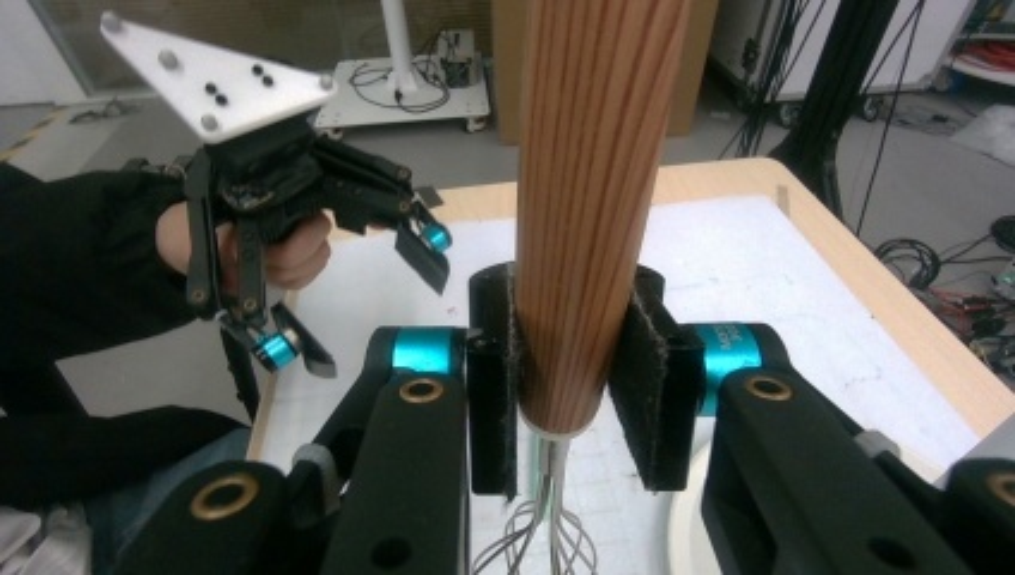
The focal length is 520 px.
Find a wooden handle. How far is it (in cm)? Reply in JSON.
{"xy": [604, 44], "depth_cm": 5.8}
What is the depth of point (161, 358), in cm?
130.2
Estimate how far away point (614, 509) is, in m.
0.333
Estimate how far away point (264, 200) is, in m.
0.254
